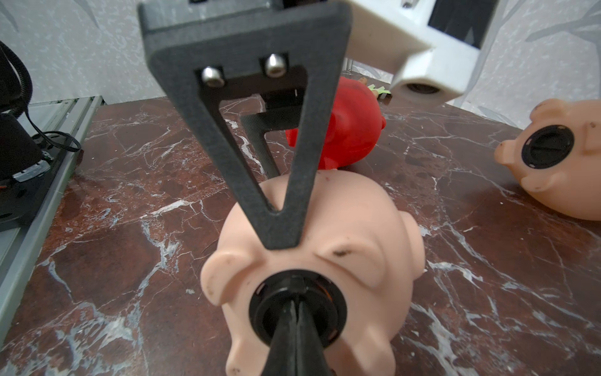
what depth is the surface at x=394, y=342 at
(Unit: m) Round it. Close to 0.15 meters.
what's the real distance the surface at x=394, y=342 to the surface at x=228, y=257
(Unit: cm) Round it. approx 14 centimeters
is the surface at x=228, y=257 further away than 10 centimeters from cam Nope.
